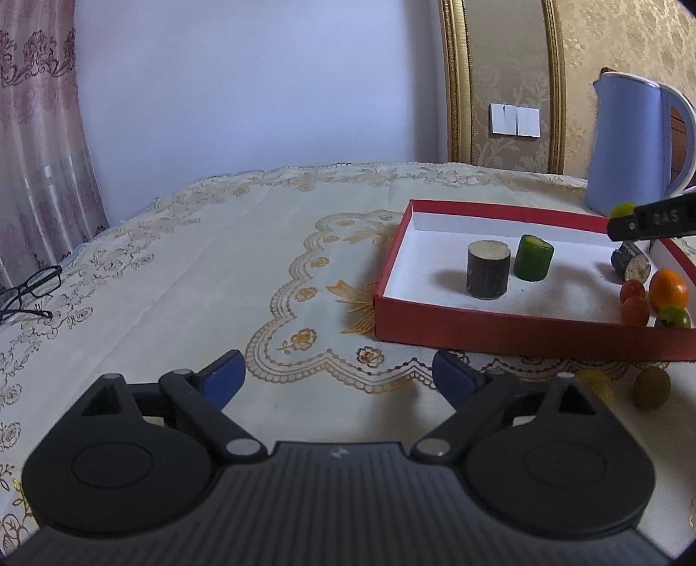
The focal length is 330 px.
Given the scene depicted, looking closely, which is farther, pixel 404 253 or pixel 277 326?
pixel 404 253

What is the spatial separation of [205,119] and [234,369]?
96.5 cm

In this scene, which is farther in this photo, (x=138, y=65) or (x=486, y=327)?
(x=138, y=65)

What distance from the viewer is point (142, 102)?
80.7 centimetres

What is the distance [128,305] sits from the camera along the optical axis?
0.862 ft

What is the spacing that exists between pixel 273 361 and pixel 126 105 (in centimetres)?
110.3

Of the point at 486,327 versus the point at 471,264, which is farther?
the point at 471,264

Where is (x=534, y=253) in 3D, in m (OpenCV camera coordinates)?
(0.160, -0.018, 0.230)

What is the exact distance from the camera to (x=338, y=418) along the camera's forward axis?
0.15 metres

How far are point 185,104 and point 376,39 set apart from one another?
609 mm

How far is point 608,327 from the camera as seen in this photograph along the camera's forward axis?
139mm

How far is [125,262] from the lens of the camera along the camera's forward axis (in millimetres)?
349

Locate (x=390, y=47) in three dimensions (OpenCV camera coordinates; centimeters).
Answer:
(14.7, -65.6, 75.9)

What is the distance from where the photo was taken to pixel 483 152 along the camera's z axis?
0.82 m

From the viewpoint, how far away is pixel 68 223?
837mm

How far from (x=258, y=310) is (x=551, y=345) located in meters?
0.21

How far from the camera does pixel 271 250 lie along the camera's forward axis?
33.6 cm
